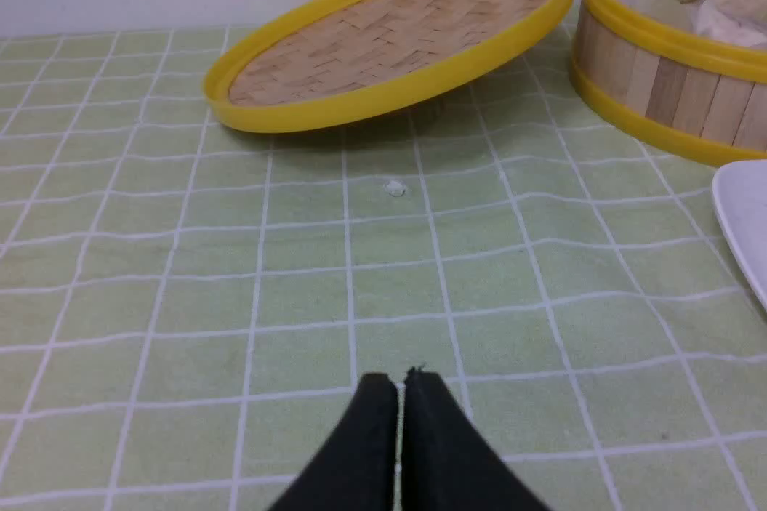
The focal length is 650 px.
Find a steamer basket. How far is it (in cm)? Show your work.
Pixel: (703, 105)
Edges: (687, 157), (724, 43)
Span in pixels = sqrt((724 - 687)**2 + (157 - 43)**2) = 120 px
True span ~ 6.9 cm
Depth = focal length * true span / span in pixels = 650 * 6.9 / 120 = 37.4 cm
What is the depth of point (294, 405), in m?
0.281
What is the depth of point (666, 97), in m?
0.396
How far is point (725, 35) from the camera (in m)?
0.424
